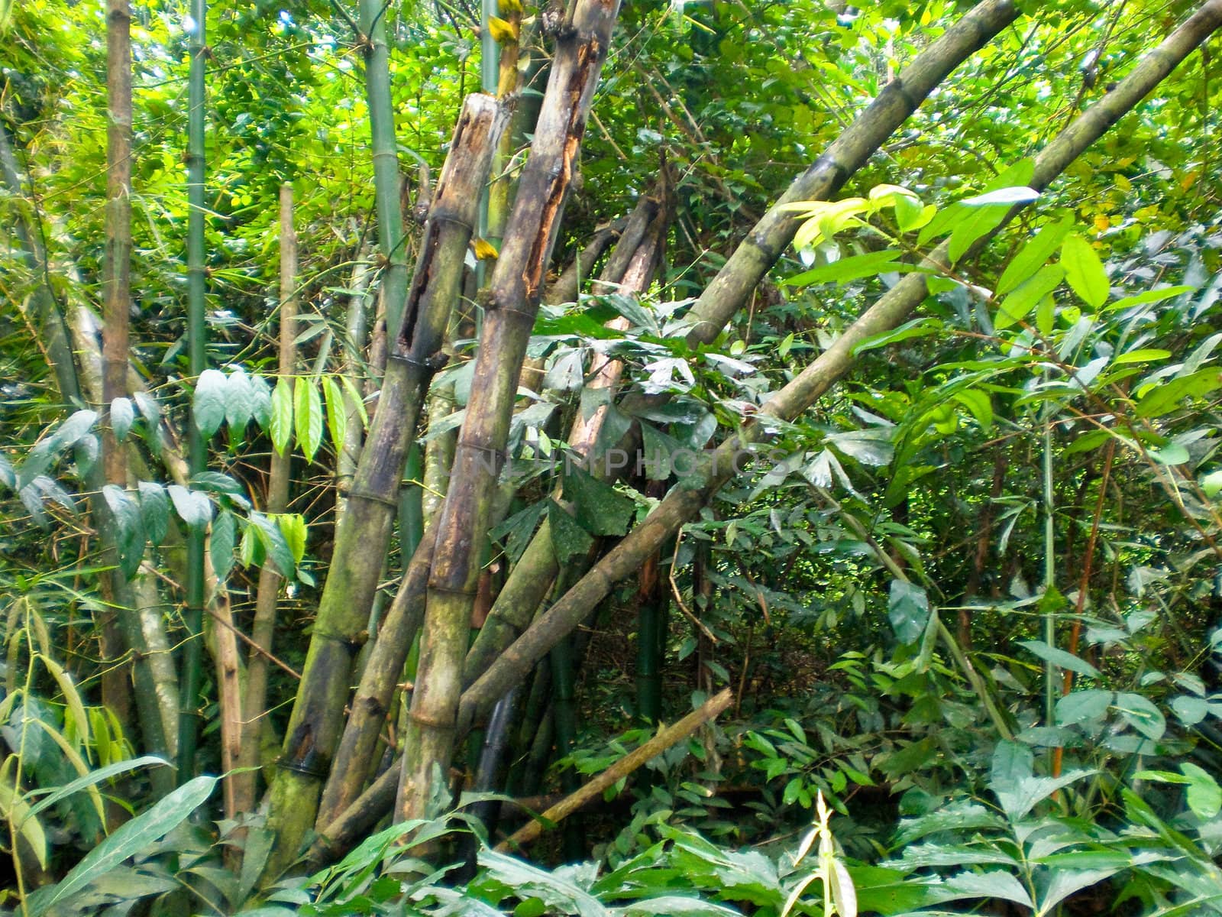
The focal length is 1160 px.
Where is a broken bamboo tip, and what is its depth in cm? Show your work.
Position in the image: (621, 769)
Edges: (499, 850), (731, 694)
Span in the image = √((731 - 499)² + (850 - 694)²) = 280 px
True span ≈ 85.0 cm
Distance = focal length × true span / span in the image = 1160 × 85.0 / 280 = 352.1 cm
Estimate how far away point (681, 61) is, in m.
4.974
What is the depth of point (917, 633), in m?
3.192
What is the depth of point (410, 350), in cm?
328.8
